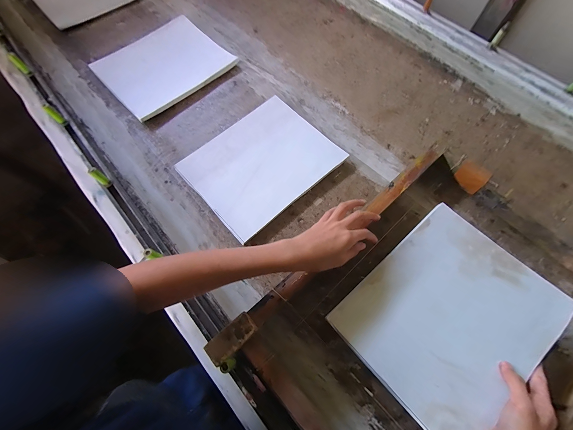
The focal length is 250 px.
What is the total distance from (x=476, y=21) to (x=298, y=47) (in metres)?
0.701

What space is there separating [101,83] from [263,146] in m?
0.432

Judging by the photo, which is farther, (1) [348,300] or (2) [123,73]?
(2) [123,73]

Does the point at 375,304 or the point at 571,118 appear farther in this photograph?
the point at 571,118

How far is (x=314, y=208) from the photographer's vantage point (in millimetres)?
479

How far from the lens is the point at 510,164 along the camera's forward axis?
1.695 feet

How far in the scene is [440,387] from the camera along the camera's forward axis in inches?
13.10

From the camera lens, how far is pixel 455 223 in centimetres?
40.9

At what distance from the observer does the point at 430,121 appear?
0.561 metres

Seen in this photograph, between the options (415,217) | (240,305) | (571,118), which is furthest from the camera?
(571,118)

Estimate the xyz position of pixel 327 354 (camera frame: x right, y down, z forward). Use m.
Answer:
(0.062, 0.214, 0.387)

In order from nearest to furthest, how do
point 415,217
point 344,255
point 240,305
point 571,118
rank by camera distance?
point 344,255 → point 240,305 → point 415,217 → point 571,118

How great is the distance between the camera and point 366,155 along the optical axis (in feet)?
1.729

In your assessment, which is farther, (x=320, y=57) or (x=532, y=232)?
(x=320, y=57)

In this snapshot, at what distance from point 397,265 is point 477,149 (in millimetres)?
342

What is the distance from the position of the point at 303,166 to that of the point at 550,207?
479 mm

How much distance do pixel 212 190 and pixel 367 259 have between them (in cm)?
30.9

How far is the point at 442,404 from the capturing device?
1.070 feet

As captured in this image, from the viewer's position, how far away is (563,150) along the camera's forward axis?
52.9 centimetres

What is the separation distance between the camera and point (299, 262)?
330mm

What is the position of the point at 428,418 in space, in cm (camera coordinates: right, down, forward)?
(18.2, 26.0, 32.3)

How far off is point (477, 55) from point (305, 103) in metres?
0.427

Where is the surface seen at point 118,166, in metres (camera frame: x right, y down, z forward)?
(-0.348, -0.100, 0.523)
